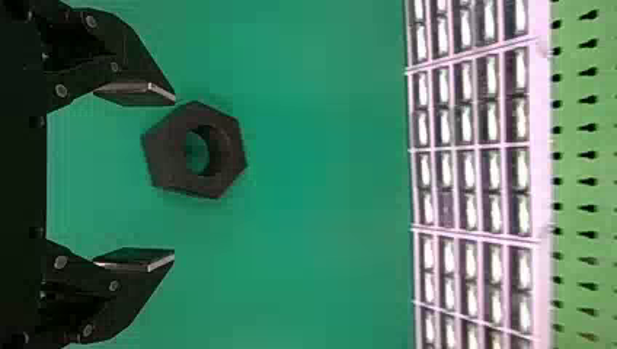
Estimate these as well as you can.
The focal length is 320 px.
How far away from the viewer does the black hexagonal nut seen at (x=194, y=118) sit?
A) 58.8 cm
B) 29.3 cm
B
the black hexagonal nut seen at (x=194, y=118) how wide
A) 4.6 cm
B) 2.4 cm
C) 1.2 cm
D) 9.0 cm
D
